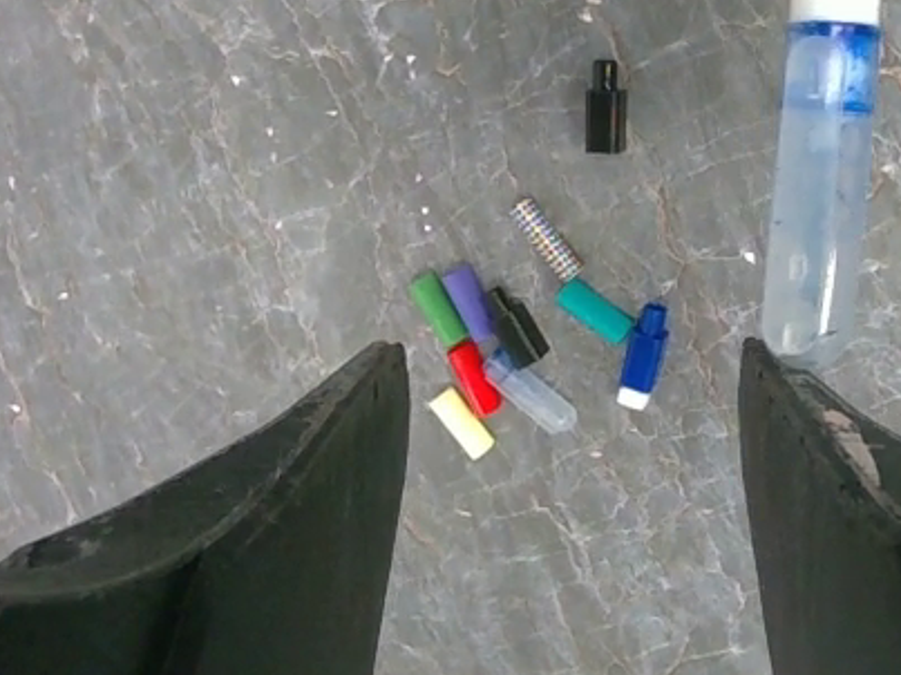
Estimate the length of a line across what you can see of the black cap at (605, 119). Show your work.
Actual size: about 3.4 cm
Endpoints: (605, 59), (605, 153)
Apparent size = 153 - 59 = 94 px
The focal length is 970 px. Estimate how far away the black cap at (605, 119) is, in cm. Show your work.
Depth = focal length * actual size / apparent size = 970 * 3.4 / 94 = 35.1 cm
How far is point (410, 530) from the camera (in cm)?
43.6
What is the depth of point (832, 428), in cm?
10.4
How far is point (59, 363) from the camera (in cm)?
48.1
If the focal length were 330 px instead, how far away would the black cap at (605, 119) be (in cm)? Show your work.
Depth = focal length * actual size / apparent size = 330 * 3.4 / 94 = 11.9 cm
